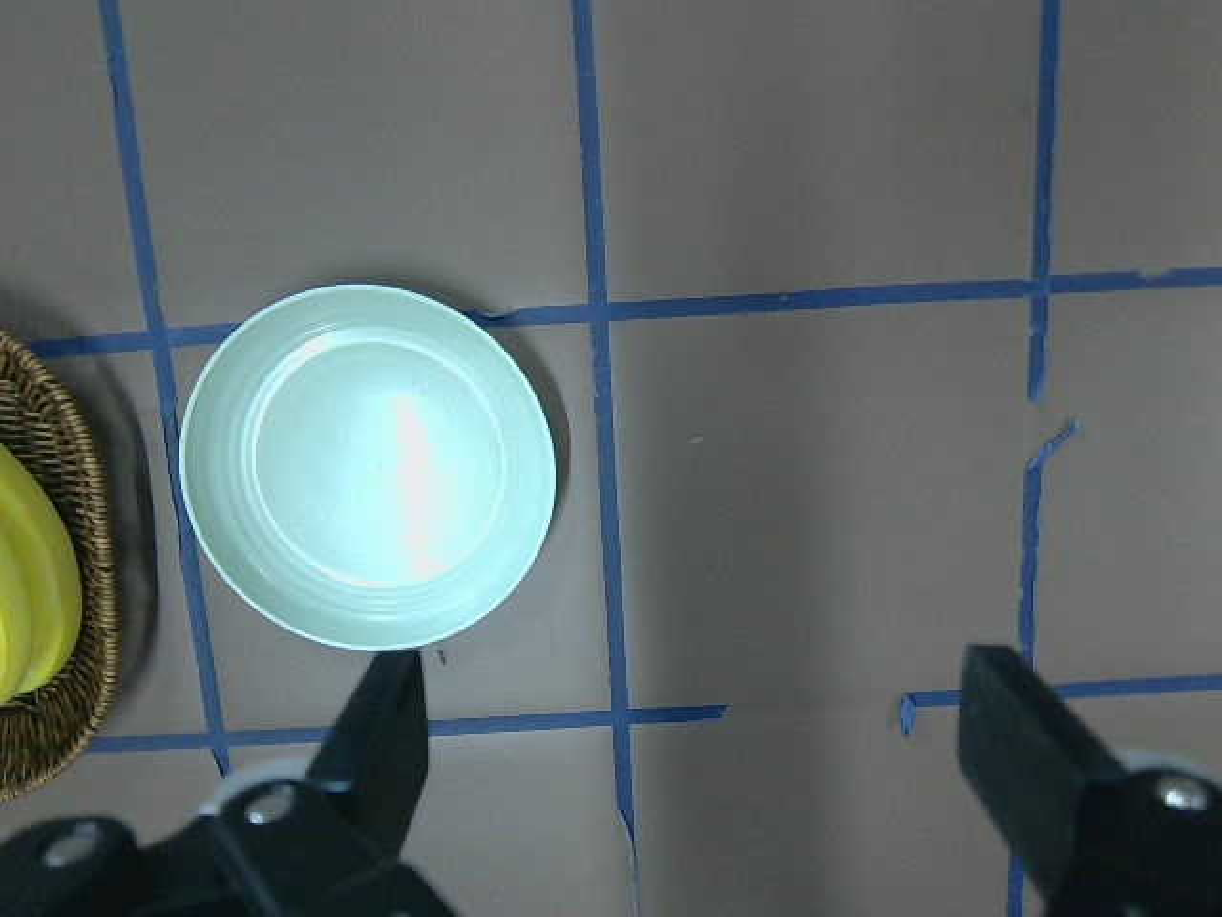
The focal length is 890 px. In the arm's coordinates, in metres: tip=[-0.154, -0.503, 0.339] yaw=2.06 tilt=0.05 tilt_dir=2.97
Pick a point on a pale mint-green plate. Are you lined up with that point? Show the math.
Pale mint-green plate: pixel (367, 457)
Where the gripper would land: (643, 424)
Gap right in the image ~ -0.152 m
Gap up in the image ~ -0.014 m
Image right, in the arm's axes = (cos(yaw), sin(yaw)) = (cos(2.06), sin(2.06)) = (-0.470, 0.883)
Image up, in the arm's axes = (-sin(yaw), cos(yaw)) = (-0.883, -0.470)
Move = gap right * image right + gap up * image up = -0.152 * (-0.470, 0.883) + (-0.014) * (-0.883, -0.470) = (0.084, -0.128) m
Goal = tip + move = (-0.154, -0.503) + (0.084, -0.128) = (-0.070, -0.631) m
Distance to move = sqrt(0.084**2 + (-0.128)**2) = 0.153 m
Lined up (within 0.02 m)? 0.153 >= 0.02, so no
